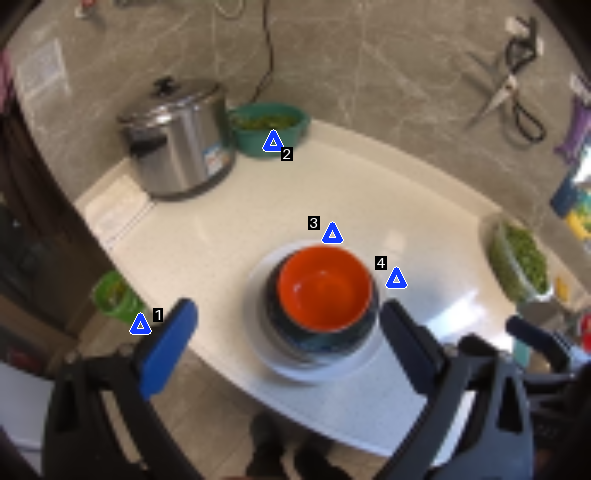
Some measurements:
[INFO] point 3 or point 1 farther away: point 1
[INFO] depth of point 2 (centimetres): 58
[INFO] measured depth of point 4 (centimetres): 41
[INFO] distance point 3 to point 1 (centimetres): 129
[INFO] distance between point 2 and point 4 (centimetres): 46
